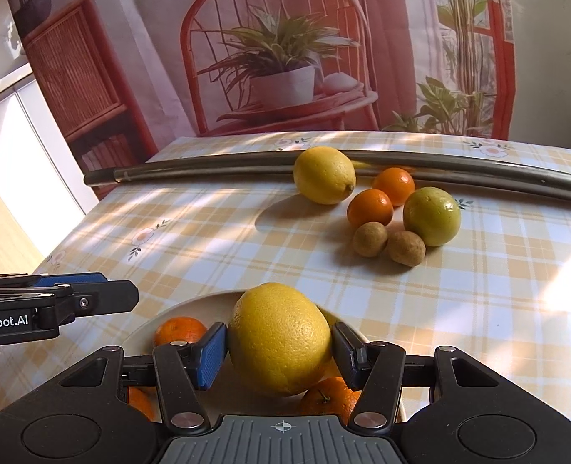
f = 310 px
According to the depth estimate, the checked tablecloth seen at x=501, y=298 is 7.0 in from the camera.
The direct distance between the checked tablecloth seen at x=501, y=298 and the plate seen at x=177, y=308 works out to 9.1 in.
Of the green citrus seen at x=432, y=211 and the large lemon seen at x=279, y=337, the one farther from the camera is the green citrus.
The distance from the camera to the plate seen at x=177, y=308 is 8.1 in.
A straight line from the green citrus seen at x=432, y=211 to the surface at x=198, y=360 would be 7.5 in long.
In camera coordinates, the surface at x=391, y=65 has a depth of 25.4 in.
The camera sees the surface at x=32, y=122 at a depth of 33.8 in.
